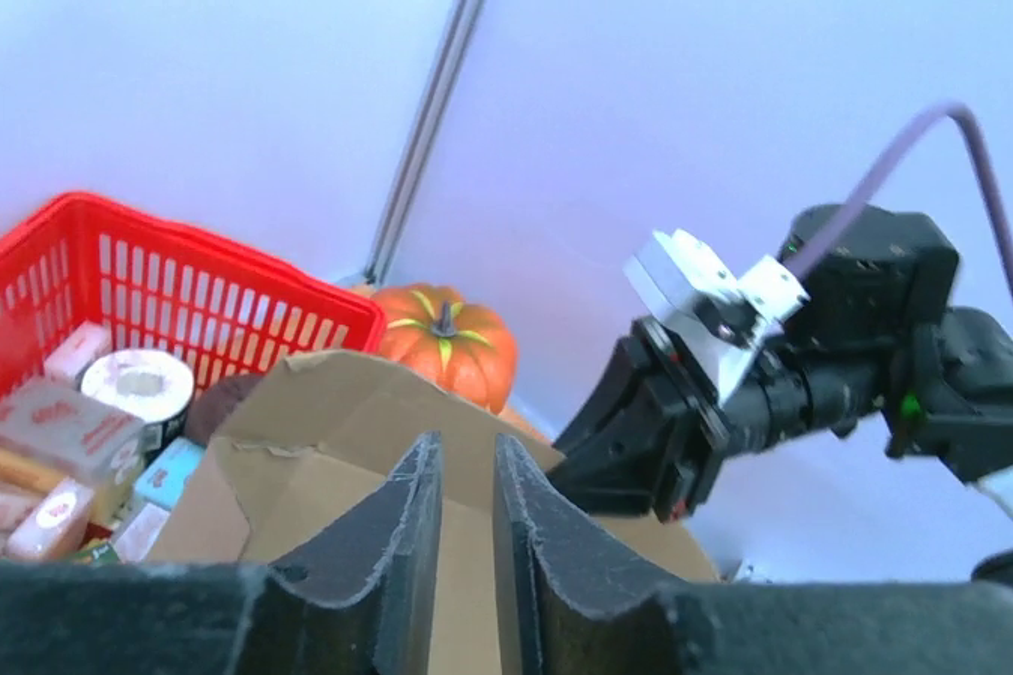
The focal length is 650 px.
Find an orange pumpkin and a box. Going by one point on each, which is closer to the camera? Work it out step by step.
Orange pumpkin: at (448, 339), depth ≈ 82.1 cm
Box: at (54, 427), depth ≈ 54.5 cm
Compare the depths: 54.5 < 82.1
Closer to the camera: box
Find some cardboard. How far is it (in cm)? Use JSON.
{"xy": [307, 447], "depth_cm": 28.5}
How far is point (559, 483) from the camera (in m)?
0.347
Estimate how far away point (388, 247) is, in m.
1.067
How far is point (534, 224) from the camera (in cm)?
91.5
